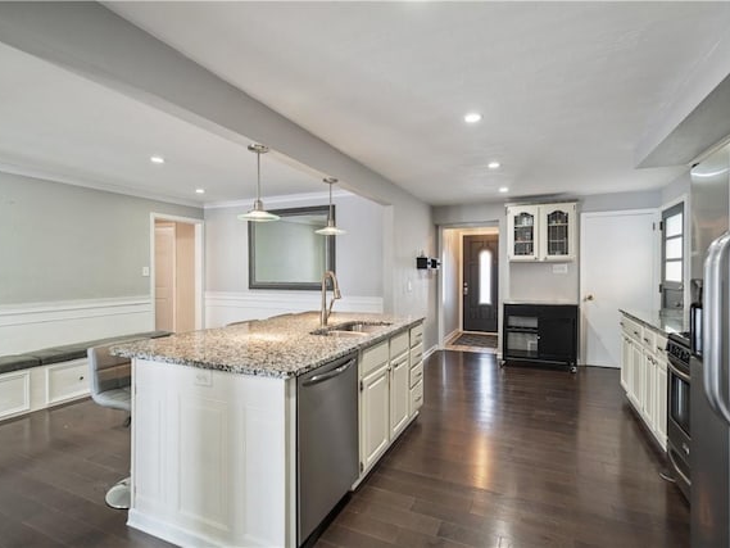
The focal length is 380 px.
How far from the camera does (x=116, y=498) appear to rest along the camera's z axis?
222cm

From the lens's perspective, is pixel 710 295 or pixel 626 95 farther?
pixel 626 95

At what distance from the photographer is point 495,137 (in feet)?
9.81

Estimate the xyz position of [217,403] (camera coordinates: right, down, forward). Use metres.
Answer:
(-0.69, 0.61, 1.80)

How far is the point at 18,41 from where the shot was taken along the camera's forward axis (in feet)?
4.29

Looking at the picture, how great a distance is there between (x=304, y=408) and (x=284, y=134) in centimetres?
180

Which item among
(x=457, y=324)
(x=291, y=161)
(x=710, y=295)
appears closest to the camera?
(x=710, y=295)

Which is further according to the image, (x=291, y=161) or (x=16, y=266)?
(x=16, y=266)

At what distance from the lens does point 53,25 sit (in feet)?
4.53

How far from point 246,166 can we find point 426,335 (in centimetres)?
350

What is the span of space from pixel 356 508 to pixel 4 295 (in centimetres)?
401

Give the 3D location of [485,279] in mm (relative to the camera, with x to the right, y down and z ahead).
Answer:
(2520, 107, 7894)

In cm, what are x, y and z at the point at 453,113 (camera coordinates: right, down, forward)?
(59, -107, 253)

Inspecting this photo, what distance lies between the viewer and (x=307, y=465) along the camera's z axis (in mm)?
1785

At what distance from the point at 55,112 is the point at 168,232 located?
3.97 m

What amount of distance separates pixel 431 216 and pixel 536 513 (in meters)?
4.69

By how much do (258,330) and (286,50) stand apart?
176 centimetres

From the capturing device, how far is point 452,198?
5.52 m

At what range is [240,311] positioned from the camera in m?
5.94

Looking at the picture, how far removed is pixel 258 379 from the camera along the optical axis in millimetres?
1718

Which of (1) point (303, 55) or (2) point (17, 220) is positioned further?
(2) point (17, 220)

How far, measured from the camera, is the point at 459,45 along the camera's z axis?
1753mm

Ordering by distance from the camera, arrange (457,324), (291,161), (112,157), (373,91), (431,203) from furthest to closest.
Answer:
1. (457,324)
2. (431,203)
3. (112,157)
4. (291,161)
5. (373,91)
